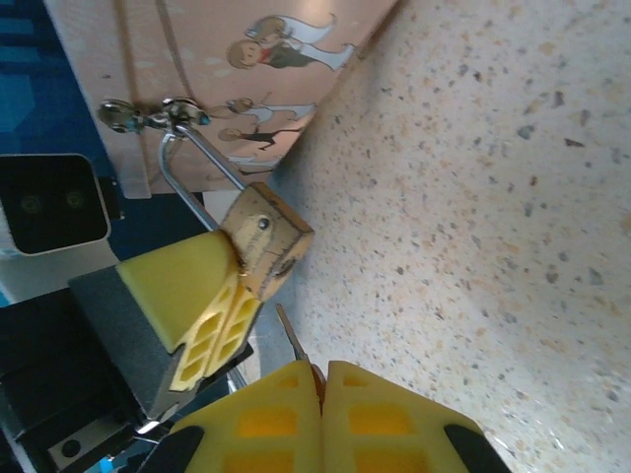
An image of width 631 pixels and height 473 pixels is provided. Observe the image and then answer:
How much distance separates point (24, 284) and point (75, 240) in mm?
26

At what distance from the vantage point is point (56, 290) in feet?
0.56

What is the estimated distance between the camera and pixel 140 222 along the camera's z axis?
0.69m

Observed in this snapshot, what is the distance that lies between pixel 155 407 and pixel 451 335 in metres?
0.10

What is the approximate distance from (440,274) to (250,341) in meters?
0.37

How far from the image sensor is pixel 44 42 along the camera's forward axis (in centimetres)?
62.0

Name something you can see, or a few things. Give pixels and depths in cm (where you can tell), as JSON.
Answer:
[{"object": "speckled table", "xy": [473, 197], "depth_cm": 10.8}, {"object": "padlock", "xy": [264, 241], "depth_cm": 12.0}, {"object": "key", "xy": [295, 343]}]

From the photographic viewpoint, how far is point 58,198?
168 millimetres

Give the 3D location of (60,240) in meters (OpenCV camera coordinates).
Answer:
(-0.112, 0.000, 0.167)

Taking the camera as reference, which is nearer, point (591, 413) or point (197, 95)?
point (591, 413)

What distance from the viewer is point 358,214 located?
17.1 centimetres

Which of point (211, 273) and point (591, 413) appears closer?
point (591, 413)

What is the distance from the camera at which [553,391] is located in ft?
0.31

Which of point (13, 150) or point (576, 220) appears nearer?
point (576, 220)

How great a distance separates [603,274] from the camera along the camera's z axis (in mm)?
79

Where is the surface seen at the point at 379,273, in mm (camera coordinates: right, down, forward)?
(26, 14, 163)

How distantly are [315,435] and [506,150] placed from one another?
0.262ft

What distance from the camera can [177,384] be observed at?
5.47 inches
